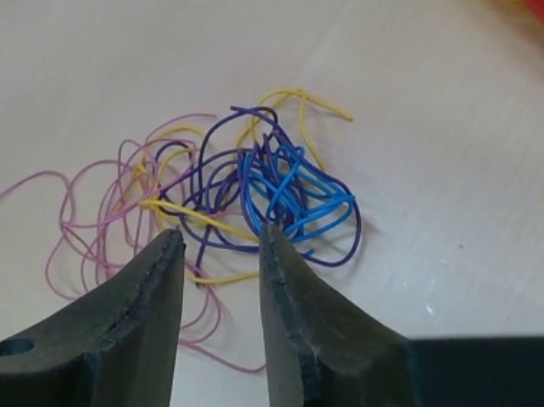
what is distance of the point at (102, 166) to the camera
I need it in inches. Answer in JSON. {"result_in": 12.3}
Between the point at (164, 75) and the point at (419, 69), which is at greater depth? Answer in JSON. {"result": "point at (164, 75)"}
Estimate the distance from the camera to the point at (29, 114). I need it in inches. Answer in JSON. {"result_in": 13.7}
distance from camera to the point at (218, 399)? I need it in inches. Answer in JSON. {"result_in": 9.6}
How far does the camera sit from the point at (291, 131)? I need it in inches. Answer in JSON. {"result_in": 10.9}
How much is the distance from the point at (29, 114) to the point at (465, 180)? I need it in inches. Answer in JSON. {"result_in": 10.3}
